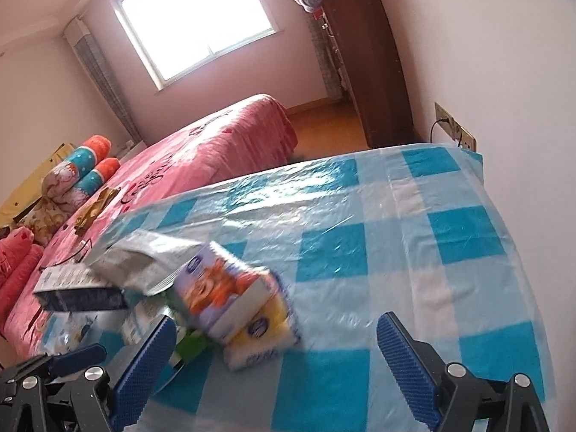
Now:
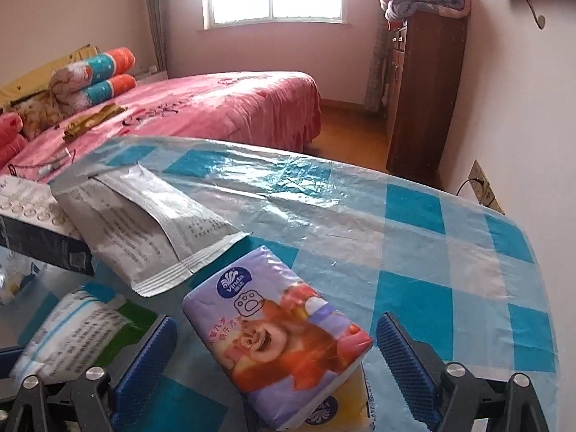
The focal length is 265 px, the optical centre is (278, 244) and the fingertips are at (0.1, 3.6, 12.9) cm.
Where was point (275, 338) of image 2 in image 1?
[208, 285]
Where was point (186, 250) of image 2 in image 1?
[173, 266]
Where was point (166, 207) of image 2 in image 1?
[158, 247]
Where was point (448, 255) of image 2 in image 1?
[362, 198]
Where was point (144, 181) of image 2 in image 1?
[142, 238]
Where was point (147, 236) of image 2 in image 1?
[148, 267]
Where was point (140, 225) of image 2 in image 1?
[144, 262]
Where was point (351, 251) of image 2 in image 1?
[281, 228]
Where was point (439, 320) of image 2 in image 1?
[353, 249]
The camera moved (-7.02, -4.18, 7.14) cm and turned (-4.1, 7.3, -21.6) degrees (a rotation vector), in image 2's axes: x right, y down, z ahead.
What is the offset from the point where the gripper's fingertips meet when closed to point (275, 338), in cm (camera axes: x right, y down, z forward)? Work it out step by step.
Match in image 1: (208, 285)
Lens distortion: small
Corrected for the turn = (208, 285) rotated by (4.1, -7.3, 21.6) degrees = (164, 231)
Disparity in x = 164 - 275 = -111 px
Pixels from centre = 164 - 278 = -114 px
Depth = (focal length * move right - pixels from centre * move ahead) / disparity = (265 * (-7.02) - (-114) * 7.14) / (-111) = (-1860.3 - (-813.96)) / (-111) = -1046.34 / (-111) = 9.4 cm
Right of the camera = (x - centre x) * depth / focal length = (275 - 278) * 9.4 / 265 = -0.1 cm
Down from the camera = (y - centre y) * depth / focal length = (338 - 244) * 9.4 / 265 = 3.3 cm
Offset = (right, down, depth) - fingertips = (-0.1, 3.3, 9.4) - (0.1, 3.6, 12.9) = (-0.2, -0.3, -3.5) cm
Is that point where the fingertips would close? maybe
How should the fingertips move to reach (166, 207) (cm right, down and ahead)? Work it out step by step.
Match in image 1: (158, 247)
Lens distortion: too large to triangulate
Depth by eye: about 15.8 cm
Right of the camera: about -7.2 cm
Down from the camera: about -2.4 cm
Offset = (right, down, depth) - fingertips = (-7.2, -2.4, 15.8) - (0.1, 3.6, 12.9) = (-7.3, -6.0, 2.9) cm
Is that point where the fingertips would close? no
